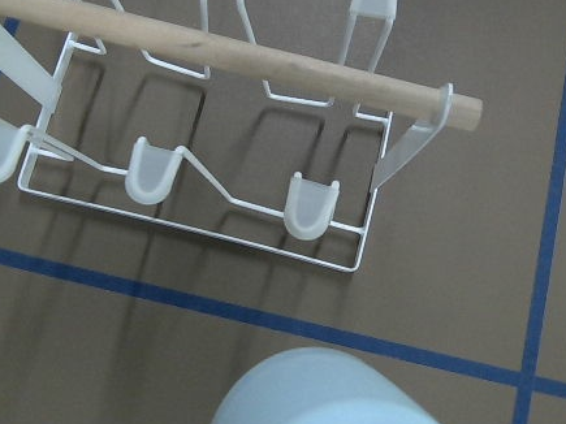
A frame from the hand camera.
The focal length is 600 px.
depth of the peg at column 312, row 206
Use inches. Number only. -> 10
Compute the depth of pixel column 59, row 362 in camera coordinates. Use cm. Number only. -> 39
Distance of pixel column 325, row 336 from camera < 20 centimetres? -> no
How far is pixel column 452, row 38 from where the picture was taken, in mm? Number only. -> 428
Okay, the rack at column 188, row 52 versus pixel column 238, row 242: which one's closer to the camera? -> rack at column 188, row 52
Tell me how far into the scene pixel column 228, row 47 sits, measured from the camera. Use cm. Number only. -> 24
